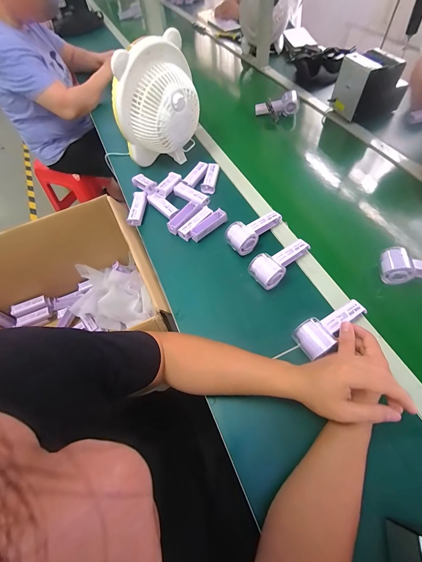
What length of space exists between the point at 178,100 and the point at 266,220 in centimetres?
37.4

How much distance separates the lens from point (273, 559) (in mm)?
288

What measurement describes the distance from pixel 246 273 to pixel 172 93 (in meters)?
0.480

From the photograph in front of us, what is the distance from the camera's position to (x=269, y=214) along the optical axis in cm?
62.7

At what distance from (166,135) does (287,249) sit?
1.467ft

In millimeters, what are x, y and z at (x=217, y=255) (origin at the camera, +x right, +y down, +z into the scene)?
(15, -62, 624)

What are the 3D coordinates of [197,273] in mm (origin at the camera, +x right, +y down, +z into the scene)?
(-34, -19, 631)

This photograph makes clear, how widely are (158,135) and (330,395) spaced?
27.68 inches

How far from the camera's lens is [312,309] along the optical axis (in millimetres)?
522

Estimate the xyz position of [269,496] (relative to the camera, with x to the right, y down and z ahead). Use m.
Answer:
(0.082, 0.303, 0.361)

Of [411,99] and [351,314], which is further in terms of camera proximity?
[411,99]

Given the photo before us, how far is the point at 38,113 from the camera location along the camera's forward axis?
3.461ft

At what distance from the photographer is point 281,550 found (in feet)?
0.958

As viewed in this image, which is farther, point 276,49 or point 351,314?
point 276,49

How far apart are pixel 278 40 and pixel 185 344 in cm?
143.0

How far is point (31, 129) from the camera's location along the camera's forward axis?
1.116 m

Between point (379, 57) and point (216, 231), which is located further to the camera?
point (379, 57)

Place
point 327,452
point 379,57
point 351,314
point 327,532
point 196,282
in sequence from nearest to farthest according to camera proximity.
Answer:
point 327,532 → point 327,452 → point 351,314 → point 196,282 → point 379,57

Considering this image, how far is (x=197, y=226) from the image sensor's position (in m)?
0.625

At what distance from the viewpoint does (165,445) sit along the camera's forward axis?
432mm

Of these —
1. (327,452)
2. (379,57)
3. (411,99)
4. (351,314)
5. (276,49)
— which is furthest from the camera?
(276,49)

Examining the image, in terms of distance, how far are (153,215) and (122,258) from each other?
27.4cm

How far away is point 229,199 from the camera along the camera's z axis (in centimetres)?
78.8
